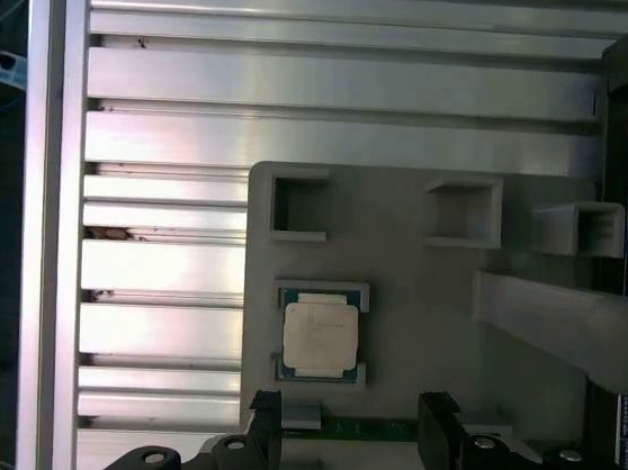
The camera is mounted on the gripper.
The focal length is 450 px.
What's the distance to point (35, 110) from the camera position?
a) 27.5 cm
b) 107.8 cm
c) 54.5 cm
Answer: a
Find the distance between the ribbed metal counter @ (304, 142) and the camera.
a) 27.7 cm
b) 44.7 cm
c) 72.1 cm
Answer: a
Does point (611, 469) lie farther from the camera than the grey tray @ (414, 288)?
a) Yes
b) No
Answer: b
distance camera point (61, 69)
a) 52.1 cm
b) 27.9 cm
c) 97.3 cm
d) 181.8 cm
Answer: b
